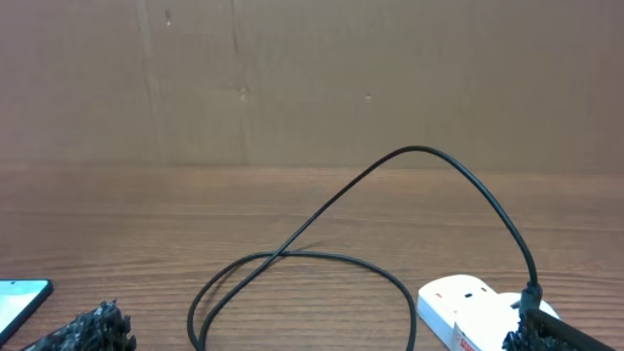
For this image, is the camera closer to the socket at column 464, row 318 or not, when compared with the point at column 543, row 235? Yes
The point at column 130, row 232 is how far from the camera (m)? 0.477m
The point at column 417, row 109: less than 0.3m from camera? No
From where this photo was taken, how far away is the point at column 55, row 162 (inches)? 27.2in
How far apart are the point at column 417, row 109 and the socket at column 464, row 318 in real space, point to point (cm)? 38.1cm
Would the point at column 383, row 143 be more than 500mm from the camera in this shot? Yes
